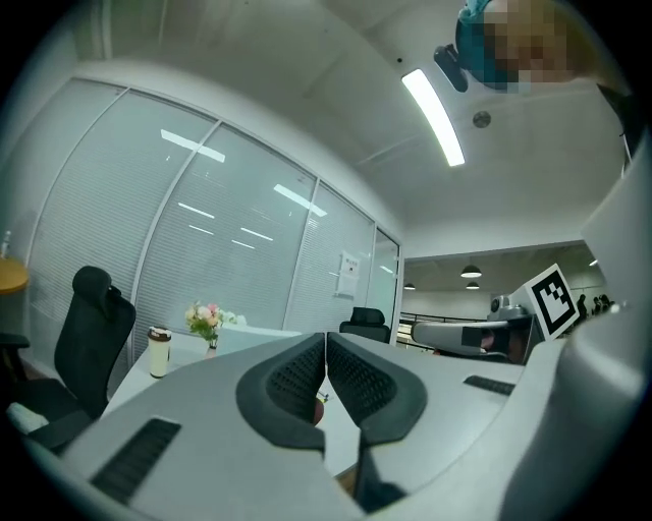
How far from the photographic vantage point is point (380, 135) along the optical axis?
72.12 inches

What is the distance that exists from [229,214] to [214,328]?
84.2 centimetres

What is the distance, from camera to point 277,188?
1.304 m

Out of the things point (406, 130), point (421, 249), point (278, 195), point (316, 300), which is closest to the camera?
point (278, 195)

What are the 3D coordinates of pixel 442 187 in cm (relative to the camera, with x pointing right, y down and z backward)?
(211.7, -125.5, -225.4)

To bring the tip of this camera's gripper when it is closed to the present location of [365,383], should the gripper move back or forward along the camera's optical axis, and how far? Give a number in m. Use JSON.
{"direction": "back", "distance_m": 0.041}

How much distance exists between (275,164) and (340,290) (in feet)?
4.798

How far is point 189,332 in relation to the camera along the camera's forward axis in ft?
2.557

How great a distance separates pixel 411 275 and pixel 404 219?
2190 mm

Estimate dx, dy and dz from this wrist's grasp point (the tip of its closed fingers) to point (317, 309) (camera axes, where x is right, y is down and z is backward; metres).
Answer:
(-0.084, 0.466, -1.361)

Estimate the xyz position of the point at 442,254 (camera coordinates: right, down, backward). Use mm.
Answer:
(2041, -40, -2311)

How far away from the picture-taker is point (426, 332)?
0.131m

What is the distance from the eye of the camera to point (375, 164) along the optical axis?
90.00 inches

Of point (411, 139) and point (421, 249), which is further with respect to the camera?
point (421, 249)

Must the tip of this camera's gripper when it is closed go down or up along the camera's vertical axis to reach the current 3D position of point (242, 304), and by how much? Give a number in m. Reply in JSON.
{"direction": "down", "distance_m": 0.302}

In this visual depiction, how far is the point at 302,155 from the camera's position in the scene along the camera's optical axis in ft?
4.908

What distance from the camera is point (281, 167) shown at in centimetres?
134.0

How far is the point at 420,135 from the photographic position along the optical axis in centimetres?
157.8

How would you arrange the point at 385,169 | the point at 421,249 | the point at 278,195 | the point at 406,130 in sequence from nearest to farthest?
the point at 278,195, the point at 406,130, the point at 385,169, the point at 421,249

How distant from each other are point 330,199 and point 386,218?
51.20 inches

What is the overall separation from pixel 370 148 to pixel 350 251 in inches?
67.03

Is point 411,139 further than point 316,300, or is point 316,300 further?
point 411,139

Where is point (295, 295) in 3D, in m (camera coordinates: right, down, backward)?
(-0.258, 0.342, -1.335)

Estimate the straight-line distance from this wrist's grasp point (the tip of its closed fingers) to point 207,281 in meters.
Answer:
1.144

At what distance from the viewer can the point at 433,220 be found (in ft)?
8.618

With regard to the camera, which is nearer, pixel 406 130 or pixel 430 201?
pixel 406 130

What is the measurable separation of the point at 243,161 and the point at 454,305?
20.868 ft
